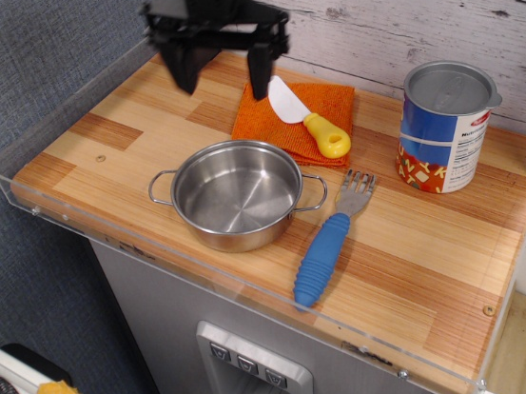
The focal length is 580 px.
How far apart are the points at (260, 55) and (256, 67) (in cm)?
1.0
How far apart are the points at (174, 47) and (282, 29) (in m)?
0.07
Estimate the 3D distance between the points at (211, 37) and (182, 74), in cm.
3.7
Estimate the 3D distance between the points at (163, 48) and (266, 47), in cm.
7.3
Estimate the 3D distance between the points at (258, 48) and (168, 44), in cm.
6.2
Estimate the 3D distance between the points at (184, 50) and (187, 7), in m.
0.04
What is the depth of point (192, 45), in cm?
40.4
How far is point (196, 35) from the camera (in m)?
0.40
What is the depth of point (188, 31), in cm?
40.2
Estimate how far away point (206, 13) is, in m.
0.38
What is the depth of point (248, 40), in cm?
39.5
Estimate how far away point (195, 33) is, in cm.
40.0
